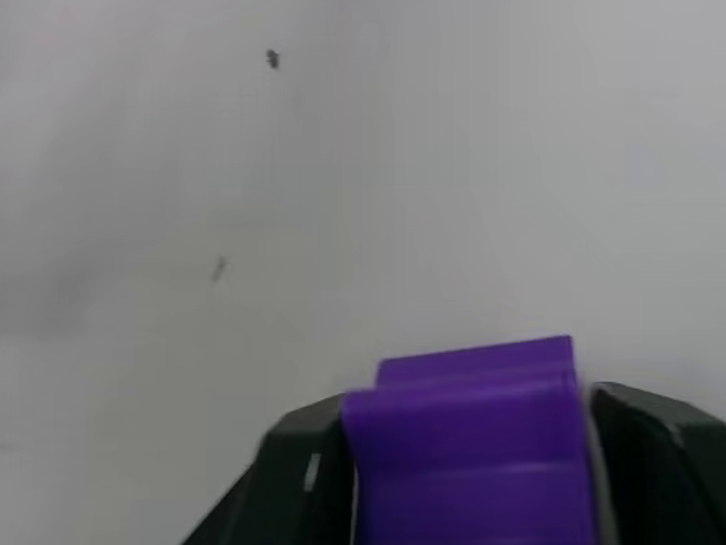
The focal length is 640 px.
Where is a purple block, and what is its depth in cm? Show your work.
Position in the image: (469, 438)
Edges: (359, 472), (586, 453)
Size in the image = sqrt((586 - 359)**2 + (472 - 453)**2) = 228 px
Real size ~ 3.0 cm
Depth = focal length * real size / size in the image = 640 * 3.0 / 228 = 8.4 cm
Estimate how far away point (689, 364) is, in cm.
10.3
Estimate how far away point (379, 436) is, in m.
0.08
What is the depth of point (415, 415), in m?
0.08
